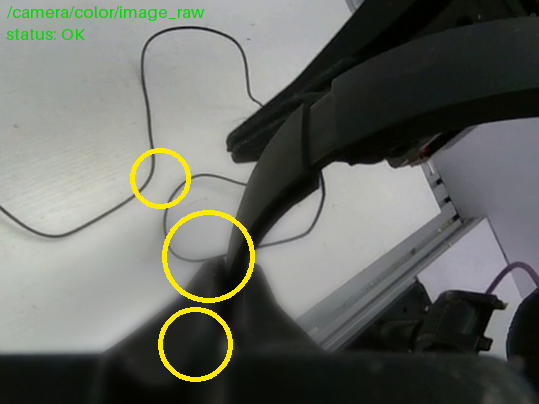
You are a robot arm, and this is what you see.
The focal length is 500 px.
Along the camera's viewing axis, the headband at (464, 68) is 8.6 cm out.
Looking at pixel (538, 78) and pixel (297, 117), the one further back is pixel (297, 117).
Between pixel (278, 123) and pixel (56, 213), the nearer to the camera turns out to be pixel (278, 123).
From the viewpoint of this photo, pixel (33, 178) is 40.1 cm away.
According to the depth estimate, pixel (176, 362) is 7.3 cm from the camera.
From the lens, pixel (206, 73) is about 52.4 cm away.
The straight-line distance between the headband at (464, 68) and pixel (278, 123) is 13.9 cm.
